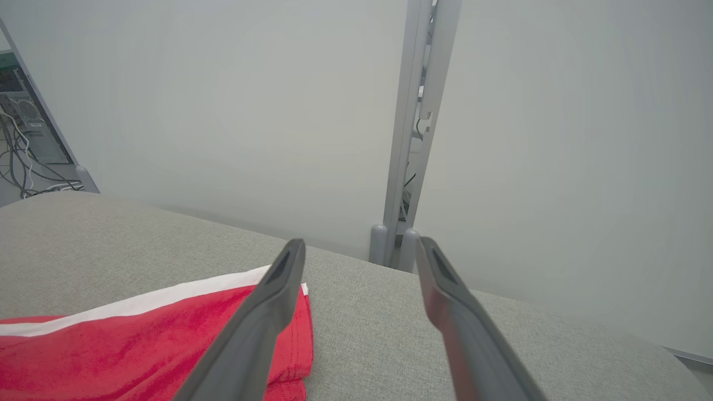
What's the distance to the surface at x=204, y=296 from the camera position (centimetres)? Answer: Around 28.8 centimetres.
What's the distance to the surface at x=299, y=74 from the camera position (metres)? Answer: Close to 0.512 metres.
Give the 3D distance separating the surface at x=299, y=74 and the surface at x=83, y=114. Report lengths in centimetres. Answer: The distance is about 66.7 centimetres.
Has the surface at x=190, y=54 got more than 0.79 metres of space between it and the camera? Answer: no
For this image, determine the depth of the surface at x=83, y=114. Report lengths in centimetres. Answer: It's roughly 71.6 centimetres from the lens.
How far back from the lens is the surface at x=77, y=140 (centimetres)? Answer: Roughly 77.8 centimetres from the viewpoint.
